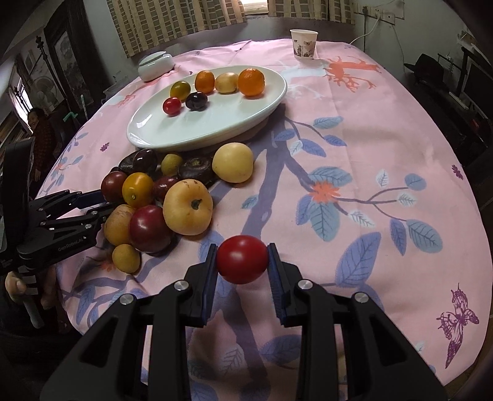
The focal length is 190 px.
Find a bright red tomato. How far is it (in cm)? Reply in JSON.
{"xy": [242, 258], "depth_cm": 10.4}
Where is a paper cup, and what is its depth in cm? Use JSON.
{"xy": [303, 43], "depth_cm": 33.0}
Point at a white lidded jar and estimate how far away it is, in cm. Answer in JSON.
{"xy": [155, 66], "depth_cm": 47.0}
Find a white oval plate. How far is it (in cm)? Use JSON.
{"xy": [173, 129], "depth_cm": 25.3}
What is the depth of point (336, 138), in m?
0.19
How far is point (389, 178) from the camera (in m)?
0.14
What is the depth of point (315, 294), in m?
0.07
